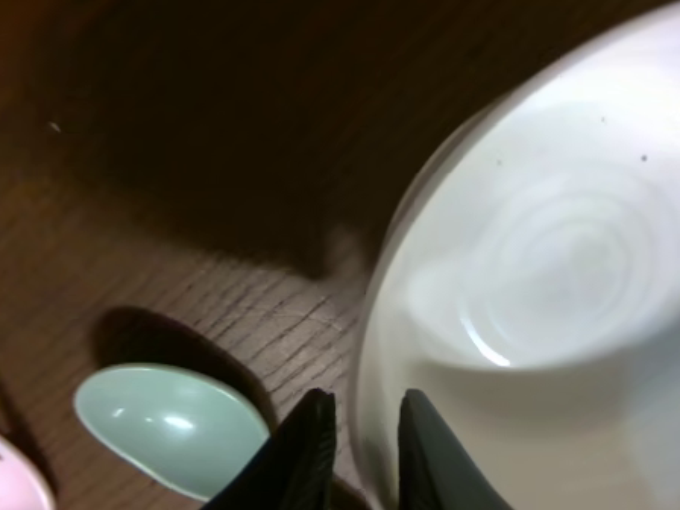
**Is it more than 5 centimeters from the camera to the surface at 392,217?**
yes

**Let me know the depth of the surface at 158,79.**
Roughly 10.4 centimeters.

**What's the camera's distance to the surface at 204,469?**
Approximately 12.9 centimeters.

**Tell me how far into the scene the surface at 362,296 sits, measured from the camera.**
12.4 centimeters from the camera.

